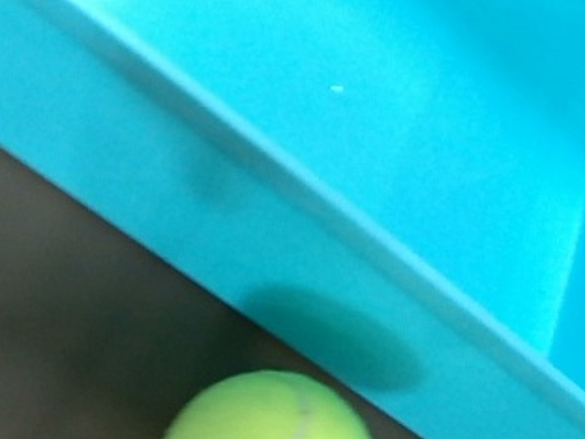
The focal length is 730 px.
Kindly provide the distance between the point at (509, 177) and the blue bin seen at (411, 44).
about 0.081 m
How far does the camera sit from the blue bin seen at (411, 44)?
about 0.354 m
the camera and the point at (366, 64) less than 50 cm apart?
yep
